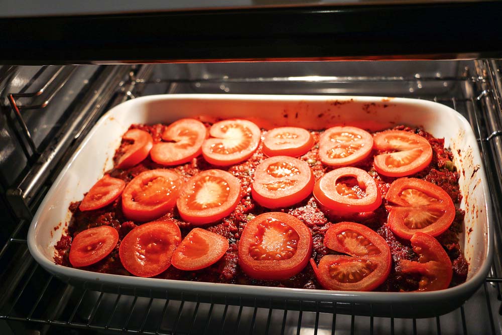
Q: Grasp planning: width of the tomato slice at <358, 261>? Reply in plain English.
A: The tomato slice at <358, 261>: about 5.7 cm.
